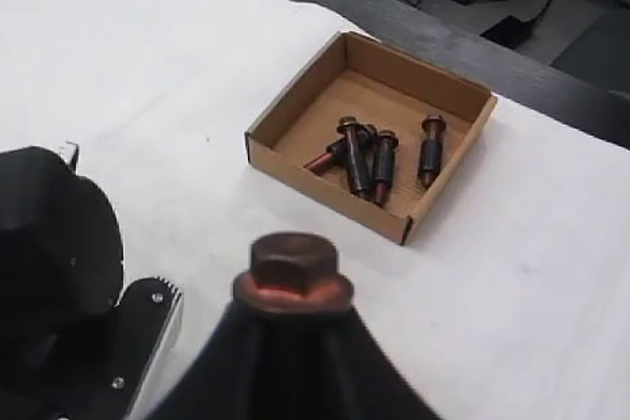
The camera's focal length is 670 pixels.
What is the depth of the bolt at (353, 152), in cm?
56.5
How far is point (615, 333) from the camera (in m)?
0.469
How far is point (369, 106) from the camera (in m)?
0.601
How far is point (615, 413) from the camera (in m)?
0.434
